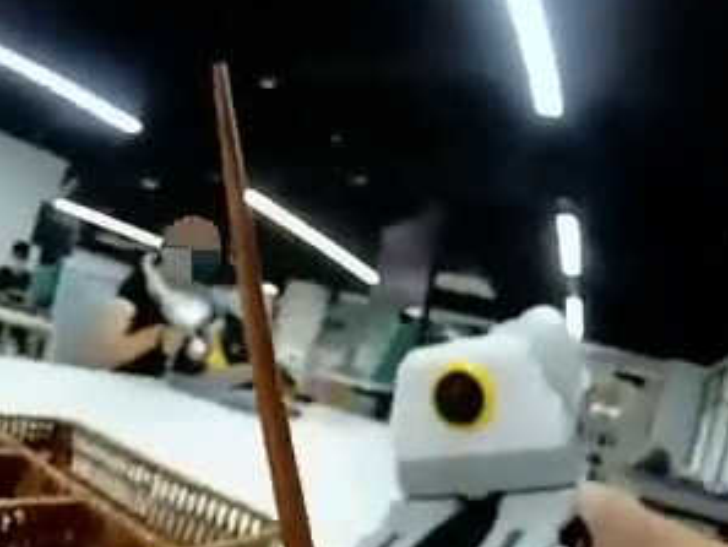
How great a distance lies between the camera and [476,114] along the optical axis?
9.505 feet

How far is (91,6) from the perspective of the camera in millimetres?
2226

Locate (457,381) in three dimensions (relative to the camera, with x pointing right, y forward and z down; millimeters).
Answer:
(37, 198, 41)

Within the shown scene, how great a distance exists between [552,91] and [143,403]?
242.8 centimetres

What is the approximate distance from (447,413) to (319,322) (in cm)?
401.7

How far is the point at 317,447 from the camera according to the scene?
913mm

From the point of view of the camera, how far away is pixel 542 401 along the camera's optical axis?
190mm

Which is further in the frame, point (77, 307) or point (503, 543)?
point (77, 307)

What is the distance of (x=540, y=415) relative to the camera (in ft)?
0.611

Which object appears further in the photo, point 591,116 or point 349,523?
point 591,116

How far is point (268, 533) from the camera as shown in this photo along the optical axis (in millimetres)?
257

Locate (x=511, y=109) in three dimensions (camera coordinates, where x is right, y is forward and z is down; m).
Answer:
(0.838, 2.767, -0.945)

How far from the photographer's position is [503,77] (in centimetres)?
254.2

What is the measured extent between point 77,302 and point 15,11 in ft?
6.289

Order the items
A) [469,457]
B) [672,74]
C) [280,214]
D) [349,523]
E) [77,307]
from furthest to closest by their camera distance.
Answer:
[280,214]
[672,74]
[77,307]
[349,523]
[469,457]

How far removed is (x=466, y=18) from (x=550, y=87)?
0.560m

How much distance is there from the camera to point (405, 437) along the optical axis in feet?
0.675

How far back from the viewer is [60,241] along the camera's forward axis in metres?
3.343

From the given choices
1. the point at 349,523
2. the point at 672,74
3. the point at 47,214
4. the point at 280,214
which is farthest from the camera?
the point at 280,214

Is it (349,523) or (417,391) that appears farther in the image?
(349,523)

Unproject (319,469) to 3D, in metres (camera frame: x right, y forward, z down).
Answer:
(-0.061, 0.723, 0.286)

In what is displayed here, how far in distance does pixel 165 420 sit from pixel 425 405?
68.4 cm

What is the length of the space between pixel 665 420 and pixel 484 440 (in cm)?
517.0
